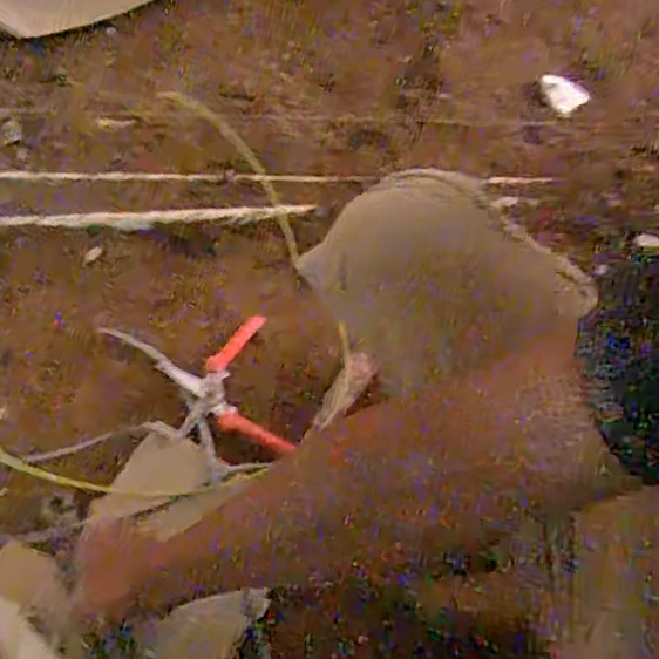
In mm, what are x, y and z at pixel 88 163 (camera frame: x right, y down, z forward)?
(-318, -218, 866)

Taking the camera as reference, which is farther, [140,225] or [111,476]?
[140,225]

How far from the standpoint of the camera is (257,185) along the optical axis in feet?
2.86

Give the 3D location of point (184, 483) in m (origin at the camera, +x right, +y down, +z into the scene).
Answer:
(-0.139, 0.143, 0.655)

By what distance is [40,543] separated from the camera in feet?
2.02

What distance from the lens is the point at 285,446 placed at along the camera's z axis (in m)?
0.72

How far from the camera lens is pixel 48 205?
881 mm

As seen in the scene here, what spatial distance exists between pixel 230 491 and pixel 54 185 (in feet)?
1.56

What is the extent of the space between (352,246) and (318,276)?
0.06 m

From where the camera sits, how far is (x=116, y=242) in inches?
32.56

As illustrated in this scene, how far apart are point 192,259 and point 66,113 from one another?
9.84 inches

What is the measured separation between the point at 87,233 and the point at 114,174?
9.8 cm

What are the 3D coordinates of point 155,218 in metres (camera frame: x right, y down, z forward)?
(-0.218, -0.137, 0.834)

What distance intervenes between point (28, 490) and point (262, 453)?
0.738 ft

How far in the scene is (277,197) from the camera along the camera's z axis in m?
0.88

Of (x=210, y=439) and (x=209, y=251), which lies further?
(x=209, y=251)

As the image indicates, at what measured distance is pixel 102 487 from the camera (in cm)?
64.4

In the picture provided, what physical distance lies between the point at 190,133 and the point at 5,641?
0.57 meters

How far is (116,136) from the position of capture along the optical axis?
824mm

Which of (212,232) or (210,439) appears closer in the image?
(210,439)

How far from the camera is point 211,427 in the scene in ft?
2.29
